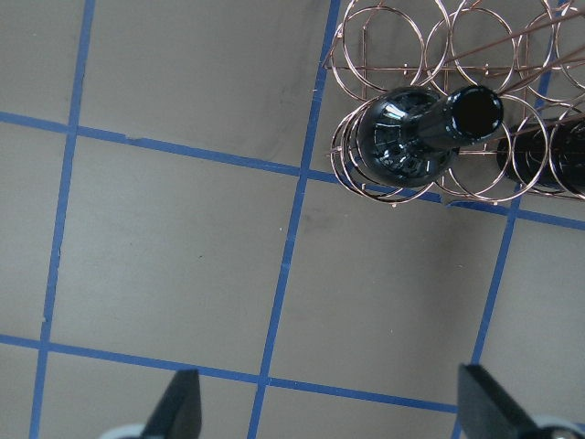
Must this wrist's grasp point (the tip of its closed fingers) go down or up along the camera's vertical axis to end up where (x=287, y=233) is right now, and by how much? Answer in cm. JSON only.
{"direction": "up", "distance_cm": 4.1}

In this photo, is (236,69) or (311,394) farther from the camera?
(311,394)

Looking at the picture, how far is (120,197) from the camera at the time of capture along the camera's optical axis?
44.7cm

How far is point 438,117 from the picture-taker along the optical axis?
211mm

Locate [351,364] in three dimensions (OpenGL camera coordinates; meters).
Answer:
(0.061, -0.169, -0.483)

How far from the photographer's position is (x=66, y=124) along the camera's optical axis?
43.4 centimetres

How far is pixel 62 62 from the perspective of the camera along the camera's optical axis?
0.43m

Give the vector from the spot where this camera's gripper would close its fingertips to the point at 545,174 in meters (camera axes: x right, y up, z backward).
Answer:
(0.203, 0.097, -0.204)

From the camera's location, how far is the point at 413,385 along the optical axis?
1.606 ft

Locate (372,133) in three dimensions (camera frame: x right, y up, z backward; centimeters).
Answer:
(5.1, 5.7, -29.0)

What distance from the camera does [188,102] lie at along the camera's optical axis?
0.44 meters

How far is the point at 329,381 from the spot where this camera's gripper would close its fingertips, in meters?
0.35

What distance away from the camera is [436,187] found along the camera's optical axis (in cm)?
46.0

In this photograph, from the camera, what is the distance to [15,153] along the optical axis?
1.429 feet

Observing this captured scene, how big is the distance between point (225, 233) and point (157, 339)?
14.2 centimetres

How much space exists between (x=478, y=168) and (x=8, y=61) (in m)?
0.50

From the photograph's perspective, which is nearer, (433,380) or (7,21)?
(7,21)

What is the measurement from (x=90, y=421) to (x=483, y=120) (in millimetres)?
509

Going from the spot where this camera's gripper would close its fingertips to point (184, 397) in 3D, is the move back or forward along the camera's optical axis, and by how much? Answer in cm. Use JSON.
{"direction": "back", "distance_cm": 3.5}

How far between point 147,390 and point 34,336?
0.14m

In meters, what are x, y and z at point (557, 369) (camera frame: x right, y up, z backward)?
(0.305, -0.181, -0.495)

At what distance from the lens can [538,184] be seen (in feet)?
1.27

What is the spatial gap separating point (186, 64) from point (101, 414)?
398 mm

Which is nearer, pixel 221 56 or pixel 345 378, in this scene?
pixel 221 56

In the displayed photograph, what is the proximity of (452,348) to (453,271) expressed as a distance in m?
0.09
